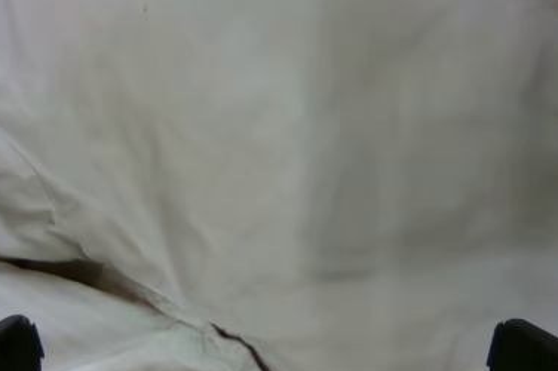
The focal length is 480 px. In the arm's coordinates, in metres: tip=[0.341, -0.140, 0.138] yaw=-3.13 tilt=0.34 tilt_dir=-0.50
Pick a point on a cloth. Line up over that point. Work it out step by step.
Cloth: at (263, 101)
Where the gripper would land: (358, 163)
Gap right in the picture ≈ -0.049 m
Gap up in the picture ≈ 0.028 m
Picture right, in the arm's axes = (cos(yaw), sin(yaw)) = (cos(-3.13), sin(-3.13)) = (-1.000, -0.012)
Picture up, in the arm's axes = (-sin(yaw), cos(yaw)) = (0.012, -1.000)
Move = gap right · picture right + gap up · picture up = -0.049 · (-1.000, -0.012) + 0.028 · (0.012, -1.000) = (0.049, -0.027) m
New position = tip + move = (0.341, -0.140) + (0.049, -0.027) = (0.390, -0.167) m
Length of the move = √(0.049² + (-0.027)²) = 0.056 m
Lined up before the move (within 0.02 m)? 0.056 ≥ 0.02, so no
